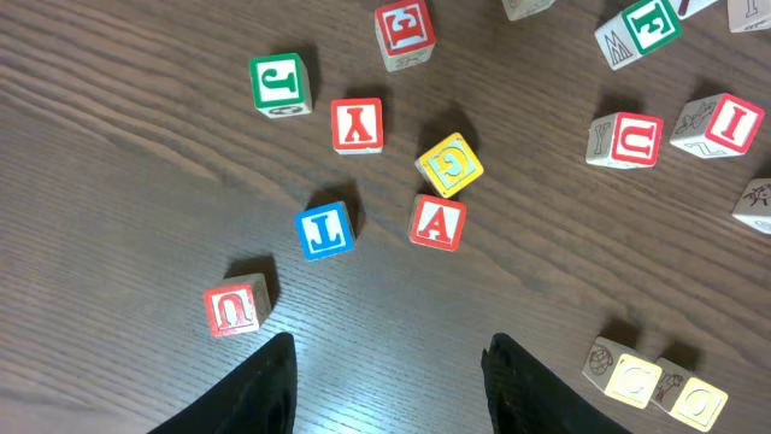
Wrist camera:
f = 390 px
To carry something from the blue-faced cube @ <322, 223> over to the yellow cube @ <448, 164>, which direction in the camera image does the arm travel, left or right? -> Right.
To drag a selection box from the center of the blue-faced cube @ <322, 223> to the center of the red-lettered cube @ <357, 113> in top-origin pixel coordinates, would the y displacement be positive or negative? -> Negative.
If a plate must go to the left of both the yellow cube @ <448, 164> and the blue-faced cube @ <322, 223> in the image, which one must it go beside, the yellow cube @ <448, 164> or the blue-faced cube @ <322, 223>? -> The blue-faced cube.
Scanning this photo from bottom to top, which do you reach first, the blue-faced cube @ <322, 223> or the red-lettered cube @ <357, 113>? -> The blue-faced cube.
